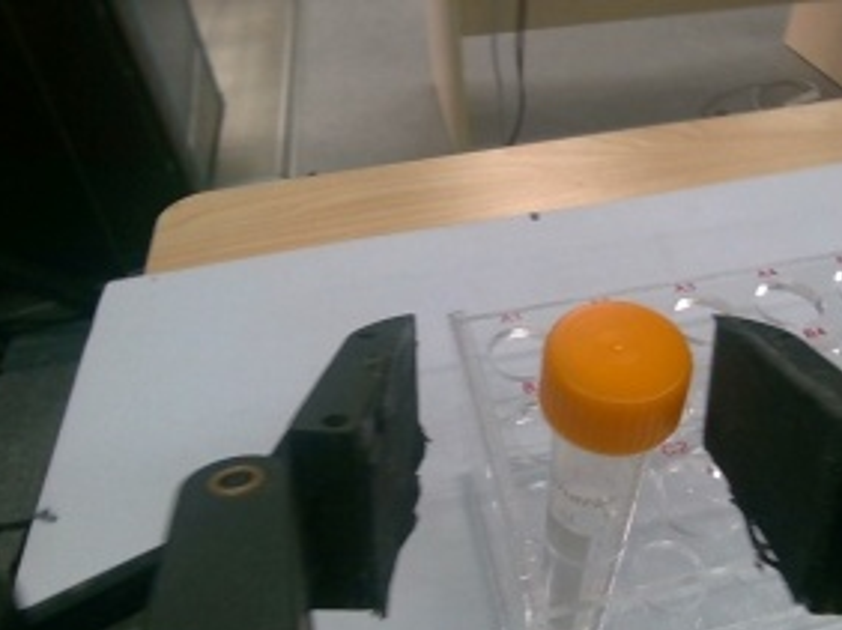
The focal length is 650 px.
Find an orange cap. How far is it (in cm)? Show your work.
Pixel: (616, 380)
Endpoints: (604, 453), (626, 302)
Size in the image = sqrt((626 - 604)**2 + (453 - 302)**2) = 153 px
True size ~ 2.2 cm
Depth = focal length * true size / size in the image = 650 * 2.2 / 153 = 9.3 cm
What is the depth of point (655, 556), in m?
0.126
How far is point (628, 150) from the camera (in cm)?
39.7
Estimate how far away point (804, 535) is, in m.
0.077
